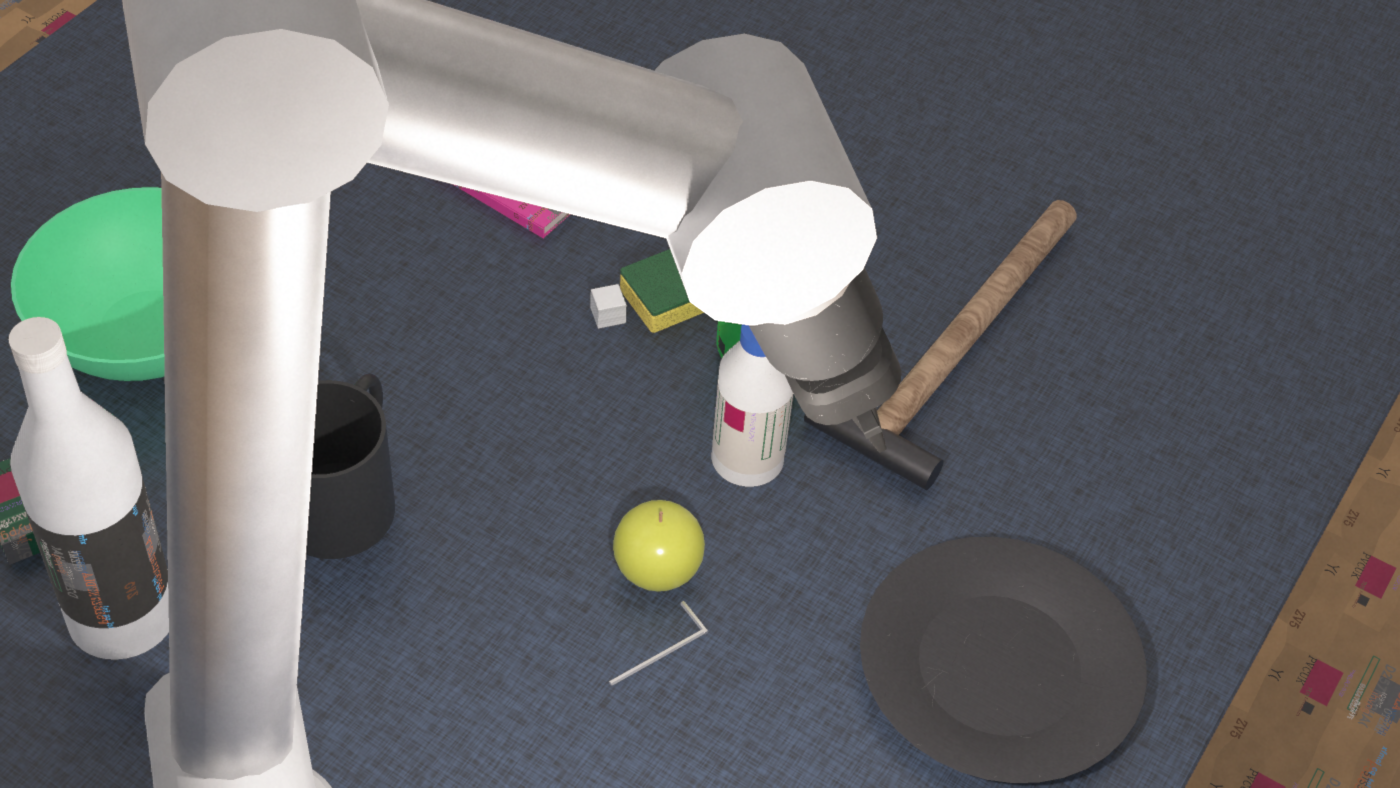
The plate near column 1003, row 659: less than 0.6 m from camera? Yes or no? no
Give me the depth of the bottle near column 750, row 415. 1.45 m
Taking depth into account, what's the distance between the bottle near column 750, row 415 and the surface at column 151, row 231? 0.53 m
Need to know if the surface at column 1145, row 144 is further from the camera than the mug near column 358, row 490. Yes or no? yes
